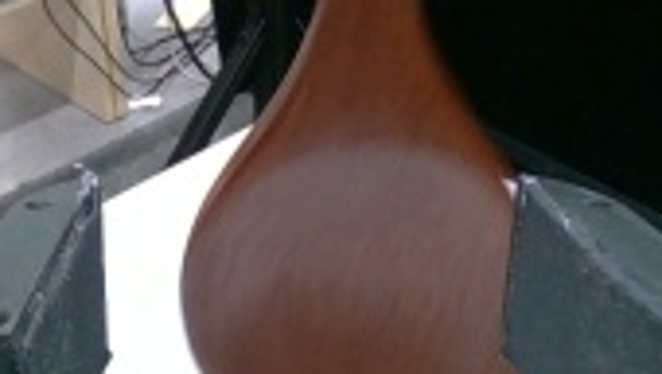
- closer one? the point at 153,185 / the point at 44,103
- The point at 153,185.
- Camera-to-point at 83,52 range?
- 1.738 m.
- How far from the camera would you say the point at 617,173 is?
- 1.513 m.
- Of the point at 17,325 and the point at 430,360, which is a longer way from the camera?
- The point at 430,360.
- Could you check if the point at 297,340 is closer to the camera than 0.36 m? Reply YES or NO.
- YES.
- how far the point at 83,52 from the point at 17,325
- 1.766 m.
